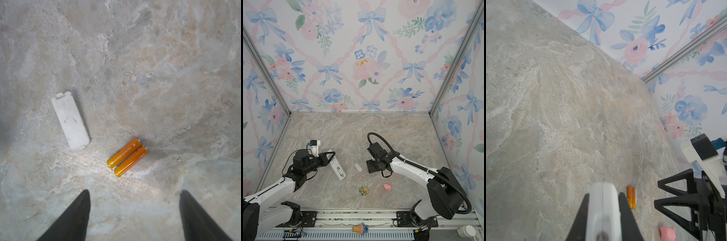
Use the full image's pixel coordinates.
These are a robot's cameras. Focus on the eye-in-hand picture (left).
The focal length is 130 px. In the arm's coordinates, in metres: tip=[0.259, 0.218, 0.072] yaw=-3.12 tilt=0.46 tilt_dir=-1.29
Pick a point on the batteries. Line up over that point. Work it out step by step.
Batteries: at (127, 156)
Spot straight below the gripper: (140, 166)
Gap right in the image ≈ -0.013 m
Gap up in the image ≈ 0.013 m
Image right, in the arm's axes = (cos(yaw), sin(yaw)) = (cos(-3.12), sin(-3.12)) = (-1.000, -0.022)
Image up, in the arm's axes = (-sin(yaw), cos(yaw)) = (0.022, -1.000)
Move = gap right × image right + gap up × image up = -0.013 × (-1.000, -0.022) + 0.013 × (0.022, -1.000) = (0.013, -0.013) m
Target = tip + move = (0.259, 0.218) + (0.013, -0.013) = (0.272, 0.205) m
Distance to move = √(0.013² + (-0.013)²) = 0.018 m
Lined up before moving (within 0.02 m)? 0.018 < 0.02, so yes
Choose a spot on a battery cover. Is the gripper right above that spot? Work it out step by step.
Battery cover: at (70, 121)
Spot straight below the gripper: (140, 166)
Gap right in the image ≈ -0.078 m
Gap up in the image ≈ 0.049 m
Image right, in the arm's axes = (cos(yaw), sin(yaw)) = (cos(-3.12), sin(-3.12)) = (-1.000, -0.022)
Image up, in the arm's axes = (-sin(yaw), cos(yaw)) = (0.022, -1.000)
Move = gap right × image right + gap up × image up = -0.078 × (-1.000, -0.022) + 0.049 × (0.022, -1.000) = (0.079, -0.047) m
Target = tip + move = (0.259, 0.218) + (0.079, -0.047) = (0.338, 0.171) m
Distance to move = √(0.079² + (-0.047)²) = 0.092 m
Lined up (within 0.02 m)? 0.092 ≥ 0.02, so no
